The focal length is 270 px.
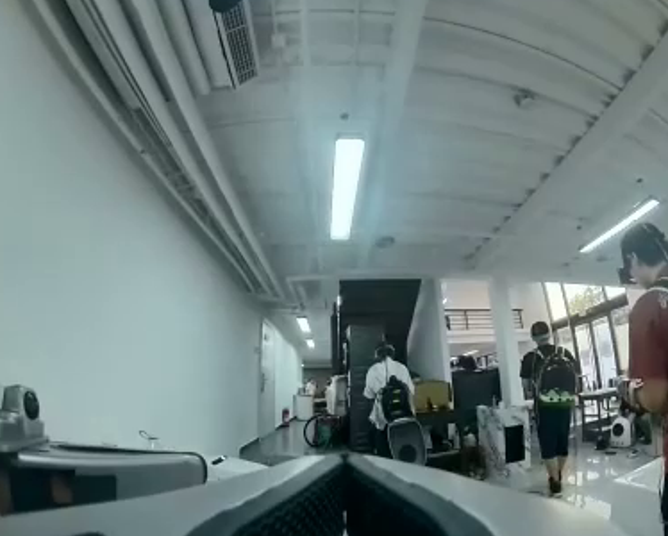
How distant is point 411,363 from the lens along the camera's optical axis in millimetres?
4422

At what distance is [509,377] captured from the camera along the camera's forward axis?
9.609ft

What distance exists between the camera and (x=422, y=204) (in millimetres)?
2718

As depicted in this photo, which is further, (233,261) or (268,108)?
(233,261)

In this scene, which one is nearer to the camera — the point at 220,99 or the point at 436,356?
the point at 220,99

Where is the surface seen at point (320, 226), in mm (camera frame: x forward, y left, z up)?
(2944, 144, 453)

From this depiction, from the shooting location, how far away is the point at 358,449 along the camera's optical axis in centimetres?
279.9

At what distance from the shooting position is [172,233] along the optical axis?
2.06 metres

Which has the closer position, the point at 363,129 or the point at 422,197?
the point at 363,129

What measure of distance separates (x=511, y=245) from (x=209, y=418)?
4.20 meters

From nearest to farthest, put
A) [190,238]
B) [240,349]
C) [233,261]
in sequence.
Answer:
[190,238] → [233,261] → [240,349]

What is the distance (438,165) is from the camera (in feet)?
7.32

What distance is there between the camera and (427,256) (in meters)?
3.61

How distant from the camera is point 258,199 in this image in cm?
257.8

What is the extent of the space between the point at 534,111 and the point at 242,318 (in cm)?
376.5

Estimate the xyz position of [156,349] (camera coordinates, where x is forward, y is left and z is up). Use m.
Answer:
(1.672, 1.275, -0.526)

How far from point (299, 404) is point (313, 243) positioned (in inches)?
141.98

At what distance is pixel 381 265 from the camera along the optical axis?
140.00 inches

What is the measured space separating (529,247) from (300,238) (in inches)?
122.11

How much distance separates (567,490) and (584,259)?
11.700 feet

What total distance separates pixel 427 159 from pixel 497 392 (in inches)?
124.01

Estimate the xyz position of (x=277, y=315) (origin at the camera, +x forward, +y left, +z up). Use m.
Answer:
(4.779, 1.025, -0.836)

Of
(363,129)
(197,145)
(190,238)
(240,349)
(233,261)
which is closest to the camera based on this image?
(197,145)
